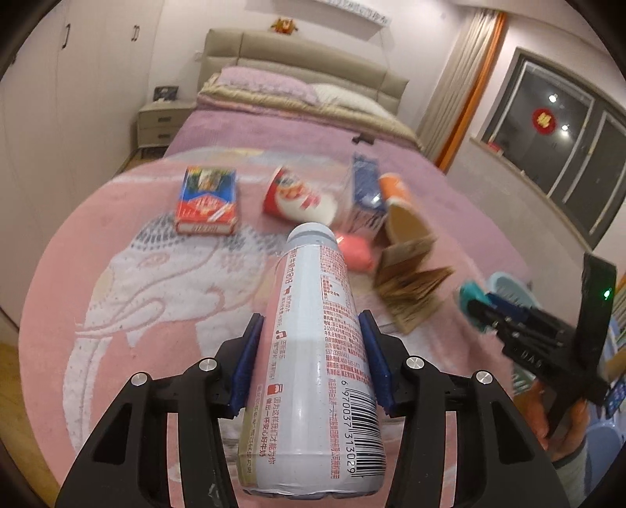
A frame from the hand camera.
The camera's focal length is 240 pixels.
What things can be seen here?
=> Can, boxes, paper cup, brown paper, bed, nightstand, window
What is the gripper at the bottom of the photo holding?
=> A pale can with red print
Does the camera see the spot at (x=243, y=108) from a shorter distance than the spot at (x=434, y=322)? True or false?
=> False
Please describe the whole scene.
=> This is a bedroom with a bed against the back wall, white wardrobes on the left and a dark window on the right. In front is a pink patterned surface with a few boxes, a paper cup and some crumpled brown paper on it. A black gripper holds a printed item up close, and a person's hand is at the right with another black device.
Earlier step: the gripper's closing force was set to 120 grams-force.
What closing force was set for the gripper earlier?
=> 120 grams-force
